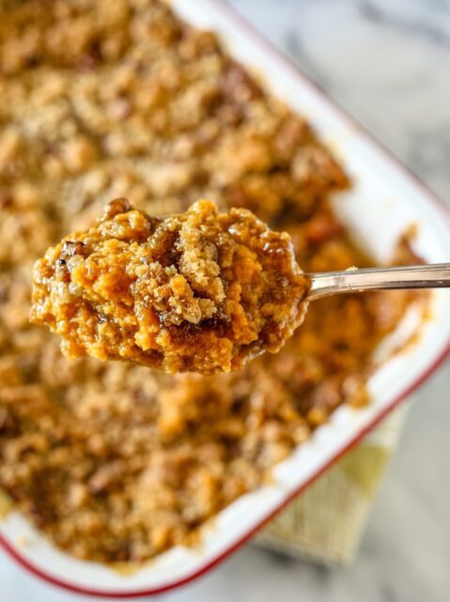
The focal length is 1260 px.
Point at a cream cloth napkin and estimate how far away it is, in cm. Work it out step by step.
Position in the image: (336, 501)
Opposite edges: (291, 554), (406, 407)
Span in the image = √((406 - 291)² + (554 - 407)²) = 187 px
Physical span ≈ 7.0 cm
Depth = focal length · physical span / span in the image = 1260 · 7.0 / 187 = 47.2 cm
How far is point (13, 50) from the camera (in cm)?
48.4
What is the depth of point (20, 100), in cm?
48.2
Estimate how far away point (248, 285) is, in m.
0.360
